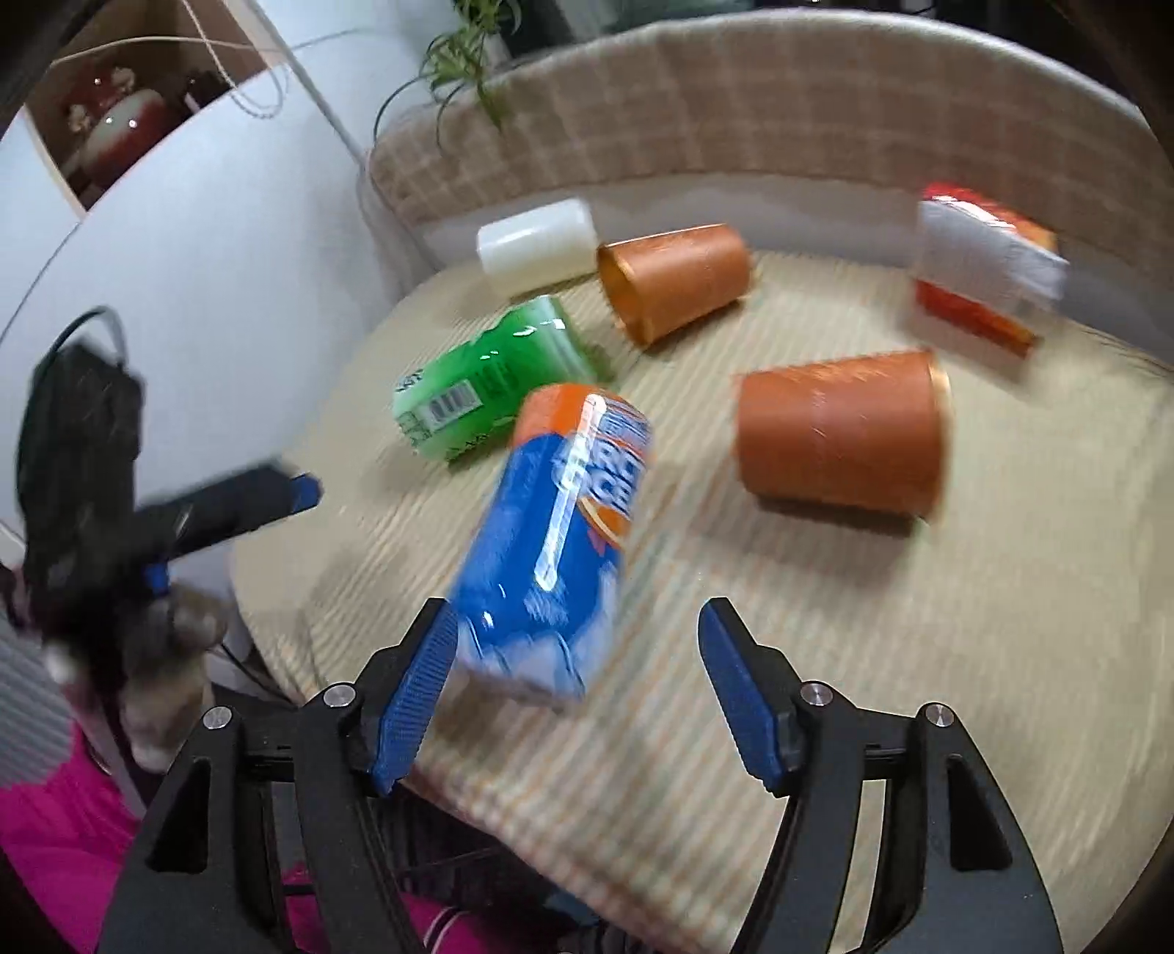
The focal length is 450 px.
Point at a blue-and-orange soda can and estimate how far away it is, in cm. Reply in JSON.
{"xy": [536, 591], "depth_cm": 14.7}
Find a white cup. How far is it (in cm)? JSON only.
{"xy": [544, 246], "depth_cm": 32.4}
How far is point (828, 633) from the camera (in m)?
0.15
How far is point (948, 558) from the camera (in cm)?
14.5
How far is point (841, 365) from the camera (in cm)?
15.0
